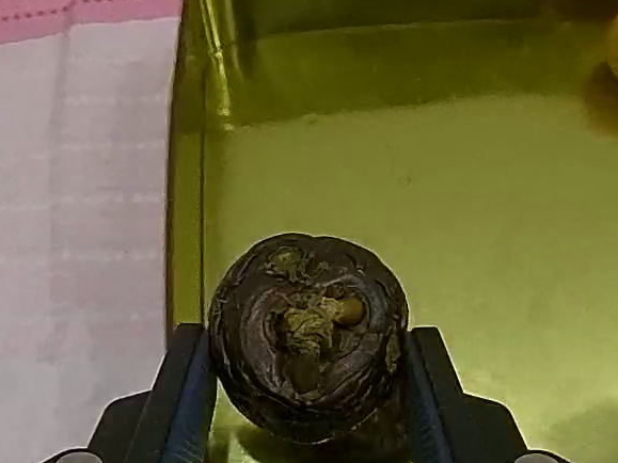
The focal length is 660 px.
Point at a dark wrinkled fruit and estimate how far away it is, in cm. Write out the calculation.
Location: (310, 315)
Edge pixels: (294, 441), (316, 236)
Apparent size = sqrt((316 - 294)^2 + (441 - 236)^2) = 206 px
Physical size: about 3.8 cm
Depth = focal length * physical size / apparent size = 660 * 3.8 / 206 = 12.2 cm
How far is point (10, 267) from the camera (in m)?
0.19
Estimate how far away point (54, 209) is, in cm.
20.4
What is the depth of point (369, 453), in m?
0.16
